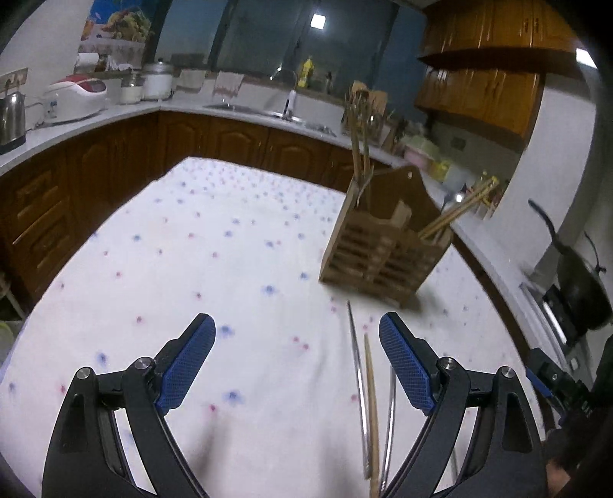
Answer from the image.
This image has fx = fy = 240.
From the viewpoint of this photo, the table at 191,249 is 302 millimetres away.
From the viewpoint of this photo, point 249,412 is 166 millimetres away.
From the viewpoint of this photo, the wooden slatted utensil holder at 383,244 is 279 millimetres away.
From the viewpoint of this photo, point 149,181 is 1280 millimetres away.
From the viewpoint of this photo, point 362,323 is 284 millimetres away.
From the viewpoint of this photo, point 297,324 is 258 millimetres away.
